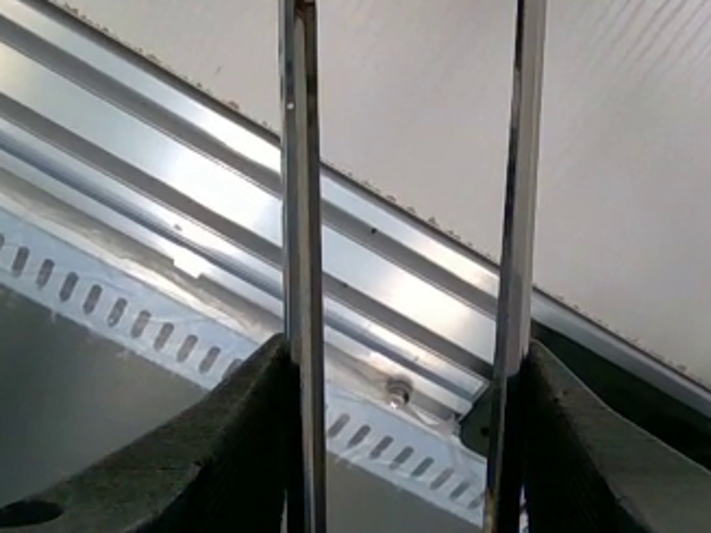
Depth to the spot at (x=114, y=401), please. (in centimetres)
Around 40.9 cm.
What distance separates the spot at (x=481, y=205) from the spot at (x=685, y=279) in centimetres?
Around 8.3 cm.
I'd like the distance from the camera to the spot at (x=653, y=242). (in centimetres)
Around 30.9 cm.
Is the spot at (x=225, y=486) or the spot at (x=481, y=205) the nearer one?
The spot at (x=225, y=486).
